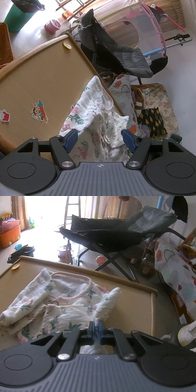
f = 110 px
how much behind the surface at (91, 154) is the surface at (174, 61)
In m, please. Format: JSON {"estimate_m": 1.49}
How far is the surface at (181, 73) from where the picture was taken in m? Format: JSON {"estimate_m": 1.61}
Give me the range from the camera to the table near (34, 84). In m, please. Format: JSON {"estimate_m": 0.18}
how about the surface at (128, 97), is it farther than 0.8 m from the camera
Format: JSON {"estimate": true}
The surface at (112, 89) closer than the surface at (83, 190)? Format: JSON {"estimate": false}
